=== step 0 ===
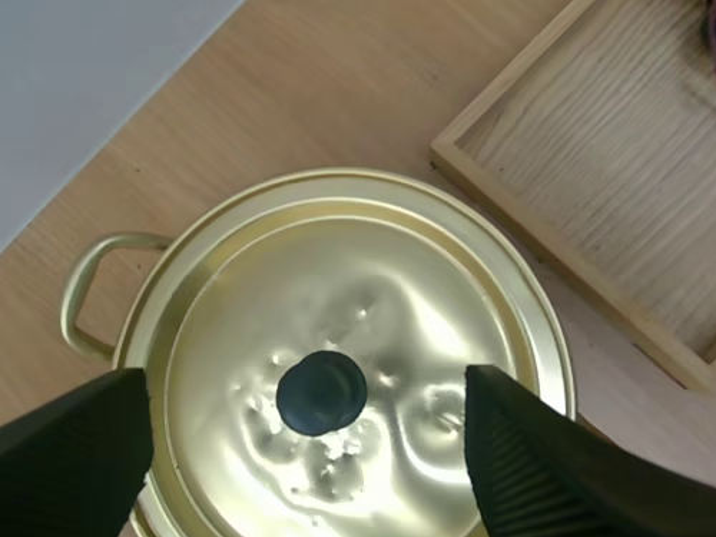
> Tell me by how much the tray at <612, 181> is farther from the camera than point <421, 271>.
~0.05 metres.
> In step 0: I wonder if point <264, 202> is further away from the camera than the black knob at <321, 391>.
Yes.
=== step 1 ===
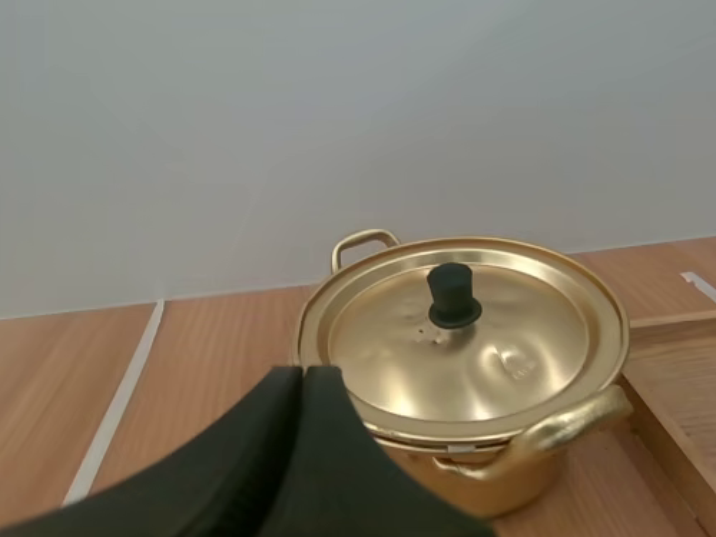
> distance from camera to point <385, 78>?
~0.43 metres.
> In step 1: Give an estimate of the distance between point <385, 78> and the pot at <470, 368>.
~0.26 metres.
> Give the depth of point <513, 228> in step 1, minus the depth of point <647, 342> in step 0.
0.26 metres.
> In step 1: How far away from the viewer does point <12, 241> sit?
~0.47 metres.
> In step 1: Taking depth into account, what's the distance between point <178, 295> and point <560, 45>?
~0.39 metres.
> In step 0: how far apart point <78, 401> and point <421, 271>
~0.13 metres.
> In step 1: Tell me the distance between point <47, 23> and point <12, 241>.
~0.19 metres.
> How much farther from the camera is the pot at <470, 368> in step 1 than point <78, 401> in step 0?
0.17 metres.
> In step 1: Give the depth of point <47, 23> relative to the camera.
~0.39 metres.
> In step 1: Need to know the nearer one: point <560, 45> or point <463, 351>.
Point <463, 351>.
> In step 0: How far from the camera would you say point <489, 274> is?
~0.20 metres.
